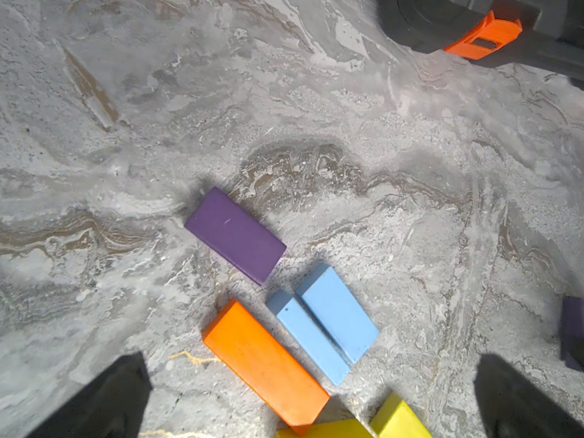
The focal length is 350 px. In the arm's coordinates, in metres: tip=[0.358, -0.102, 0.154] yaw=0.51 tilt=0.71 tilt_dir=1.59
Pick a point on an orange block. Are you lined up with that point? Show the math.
Orange block: at (240, 342)
Where the gripper would land, going straight down: (228, 293)
Error right in the image ≈ 0.006 m
Error up in the image ≈ -0.025 m
Image right, in the arm's axes = (cos(yaw), sin(yaw)) = (cos(0.51), sin(0.51)) = (0.873, 0.488)
Image up, in the arm's axes = (-sin(yaw), cos(yaw)) = (-0.488, 0.873)
Move = error right · image right + error up · image up = 0.006 · (0.873, 0.488) + (-0.025) · (-0.488, 0.873) = (0.017, -0.019) m
Goal = tip + move = (0.358, -0.102) + (0.017, -0.019) = (0.375, -0.121) m
Length of the move = √(0.017² + (-0.019)²) = 0.025 m
Lined up (within 0.02 m)? 0.025 ≥ 0.02, so no
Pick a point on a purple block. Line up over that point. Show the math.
Purple block: at (220, 223)
Where the gripper would land, going straight down: (228, 293)
Error right in the image ≈ -0.010 m
Error up in the image ≈ 0.042 m
Image right, in the arm's axes = (cos(yaw), sin(yaw)) = (cos(0.51), sin(0.51)) = (0.873, 0.488)
Image up, in the arm's axes = (-sin(yaw), cos(yaw)) = (-0.488, 0.873)
Move = error right · image right + error up · image up = -0.010 · (0.873, 0.488) + 0.042 · (-0.488, 0.873) = (-0.029, 0.032) m
Goal = tip + move = (0.358, -0.102) + (-0.029, 0.032) = (0.329, -0.070) m
Length of the move = √((-0.029)² + 0.032²) = 0.043 m
Lined up already (within 0.02 m)? 0.043 ≥ 0.02, so no
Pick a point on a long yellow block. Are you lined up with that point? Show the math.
Long yellow block: at (396, 424)
Where the gripper would land, going straight down: (228, 293)
Error right in the image ≈ 0.117 m
Error up in the image ≈ -0.088 m
Image right, in the arm's axes = (cos(yaw), sin(yaw)) = (cos(0.51), sin(0.51)) = (0.873, 0.488)
Image up, in the arm's axes = (-sin(yaw), cos(yaw)) = (-0.488, 0.873)
Move = error right · image right + error up · image up = 0.117 · (0.873, 0.488) + (-0.088) · (-0.488, 0.873) = (0.145, -0.020) m
Goal = tip + move = (0.358, -0.102) + (0.145, -0.020) = (0.503, -0.122) m
Length of the move = √(0.145² + (-0.020)²) = 0.146 m
Lined up (within 0.02 m)? 0.146 ≥ 0.02, so no
